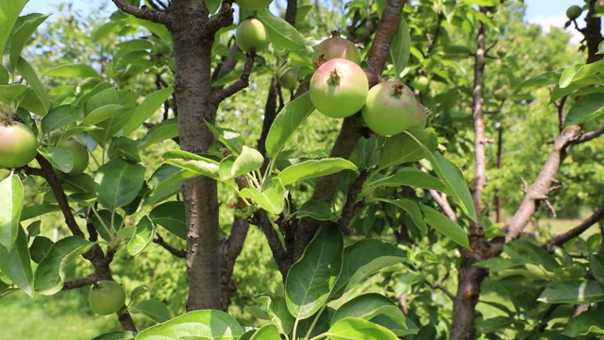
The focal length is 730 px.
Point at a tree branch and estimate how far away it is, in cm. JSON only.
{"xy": [541, 183], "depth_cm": 111.3}
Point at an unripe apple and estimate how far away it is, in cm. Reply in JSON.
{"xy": [339, 88], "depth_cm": 55.8}
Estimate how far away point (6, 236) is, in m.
0.58
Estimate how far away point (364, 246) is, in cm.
67.9
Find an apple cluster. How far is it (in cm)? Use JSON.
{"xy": [356, 93], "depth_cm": 56.5}
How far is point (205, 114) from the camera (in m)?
0.67
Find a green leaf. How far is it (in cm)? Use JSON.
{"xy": [314, 273], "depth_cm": 63.4}
